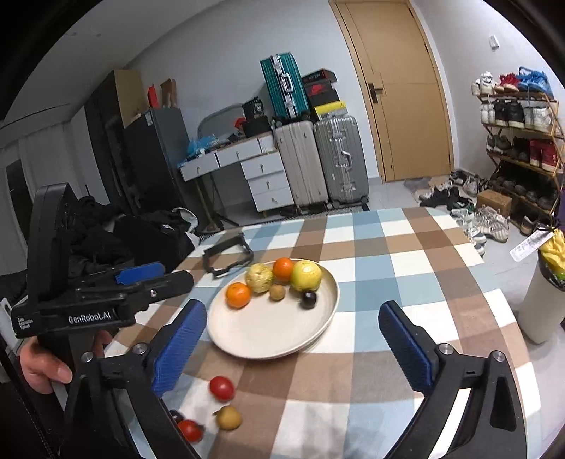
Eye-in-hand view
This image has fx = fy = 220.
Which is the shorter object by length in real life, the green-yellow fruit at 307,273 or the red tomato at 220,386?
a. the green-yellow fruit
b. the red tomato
b

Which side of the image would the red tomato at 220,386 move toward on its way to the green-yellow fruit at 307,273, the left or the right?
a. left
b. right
b

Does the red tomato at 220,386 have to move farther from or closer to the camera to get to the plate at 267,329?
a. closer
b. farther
b

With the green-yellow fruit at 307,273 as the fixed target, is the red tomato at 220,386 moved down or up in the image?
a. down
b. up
b

